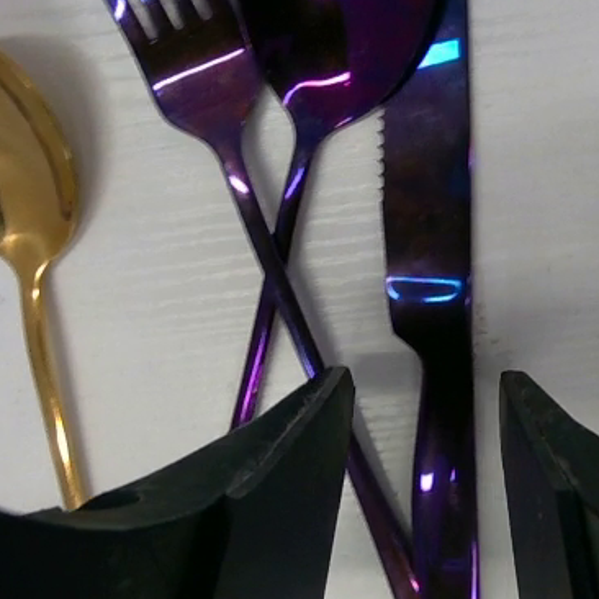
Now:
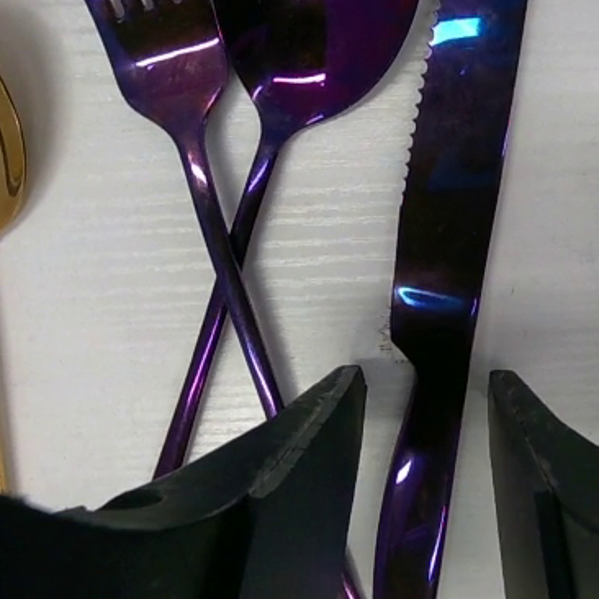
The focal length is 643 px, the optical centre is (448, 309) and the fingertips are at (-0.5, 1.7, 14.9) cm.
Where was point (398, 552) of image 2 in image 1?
[433, 541]
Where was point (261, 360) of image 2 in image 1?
[312, 359]
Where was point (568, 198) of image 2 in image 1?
[597, 174]
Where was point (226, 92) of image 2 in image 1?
[259, 101]
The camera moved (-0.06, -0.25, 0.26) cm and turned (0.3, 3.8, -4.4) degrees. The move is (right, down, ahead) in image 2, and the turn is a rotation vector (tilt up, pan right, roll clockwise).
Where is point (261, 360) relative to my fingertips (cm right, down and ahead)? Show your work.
Same point in image 1: (312, 359)
Lens distortion: small, but the parallax is too slight for a reliable depth
Depth ~ 14.4 cm
Right of the camera = (x - centre x) * depth / focal length = (261 - 448) * 14.4 / 643 = -4.2 cm
Down from the camera = (y - centre y) * depth / focal length = (360 - 309) * 14.4 / 643 = 1.1 cm
Offset = (right, down, depth) - fingertips = (-4.2, 1.1, 14.4) - (-0.5, 1.7, 14.9) = (-3.7, -0.6, -0.5) cm
If I closed now, would that point be between the fingertips? maybe
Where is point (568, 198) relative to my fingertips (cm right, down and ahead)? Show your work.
Same point in image 1: (597, 174)
Lens distortion: small
With the camera's turn undone = (597, 174) rotated by (-0.3, -3.8, 4.4) degrees = (562, 189)
Parallax in y = 189 - 198 = -9 px, too small to triangulate
Depth ~ 13.5 cm
Right of the camera = (x - centre x) * depth / focal length = (568 - 448) * 13.5 / 643 = 2.5 cm
Down from the camera = (y - centre y) * depth / focal length = (198 - 309) * 13.5 / 643 = -2.3 cm
Offset = (right, down, depth) - fingertips = (2.5, -2.3, 13.5) - (-0.5, 1.7, 14.9) = (3.0, -4.0, -1.4) cm
If I closed now, would that point be between the fingertips? no
